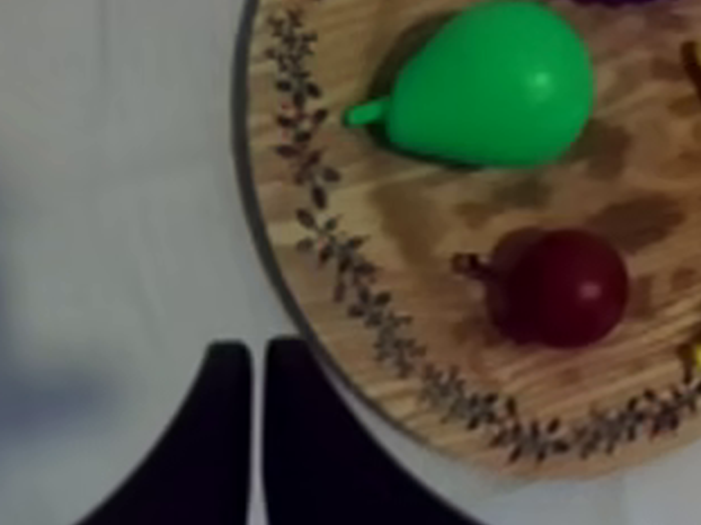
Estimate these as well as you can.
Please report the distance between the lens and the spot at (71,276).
approx. 0.340 metres
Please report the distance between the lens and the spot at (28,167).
approx. 0.336 metres
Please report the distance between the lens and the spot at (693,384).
approx. 0.406 metres
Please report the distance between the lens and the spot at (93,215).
approx. 0.343 metres
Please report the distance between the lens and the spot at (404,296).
approx. 0.369 metres
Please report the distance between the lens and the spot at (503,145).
approx. 0.342 metres
